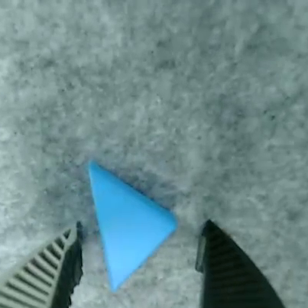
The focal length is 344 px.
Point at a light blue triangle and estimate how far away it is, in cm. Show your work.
Location: (130, 222)
Endpoints: (99, 226), (171, 212)
Apparent size = √((171 - 99)² + (226 - 212)²) = 73 px
Physical size ≈ 2.4 cm
Distance = focal length × physical size / apparent size = 344 × 2.4 / 73 = 11.3 cm
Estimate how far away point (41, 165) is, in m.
0.106
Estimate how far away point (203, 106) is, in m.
0.099
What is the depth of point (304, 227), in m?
0.119
